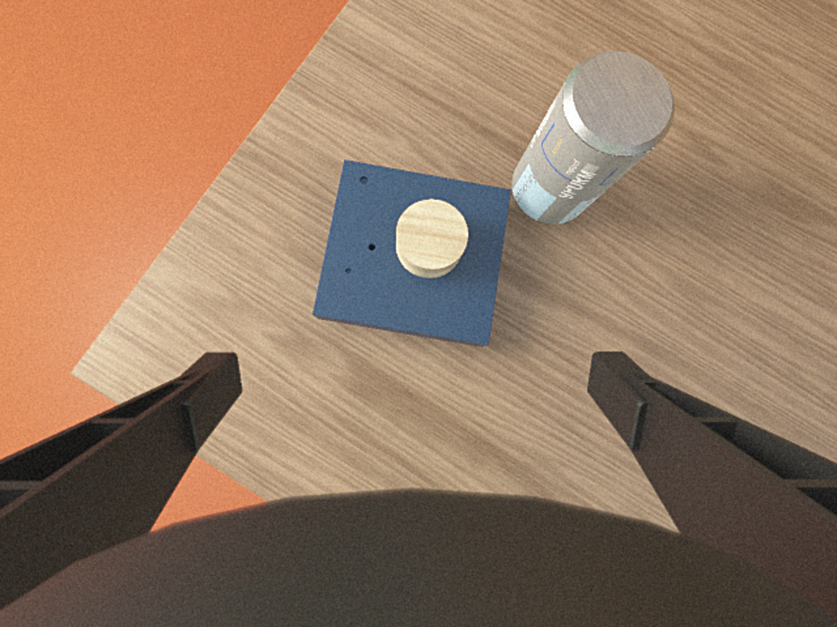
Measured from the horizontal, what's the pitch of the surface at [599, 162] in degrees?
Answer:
approximately 90°
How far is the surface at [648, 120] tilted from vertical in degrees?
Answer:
approximately 90°
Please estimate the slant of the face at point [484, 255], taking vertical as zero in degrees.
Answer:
approximately 90°
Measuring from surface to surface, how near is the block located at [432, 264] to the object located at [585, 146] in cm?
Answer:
approximately 0.9 centimeters
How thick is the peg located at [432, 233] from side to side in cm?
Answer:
approximately 5.0 centimeters
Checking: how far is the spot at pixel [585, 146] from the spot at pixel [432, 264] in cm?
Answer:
approximately 11.7 centimeters
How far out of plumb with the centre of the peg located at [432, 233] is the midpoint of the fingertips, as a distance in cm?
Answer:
approximately 9.8 centimeters
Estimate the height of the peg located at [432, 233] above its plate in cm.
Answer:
approximately 2.8 centimeters
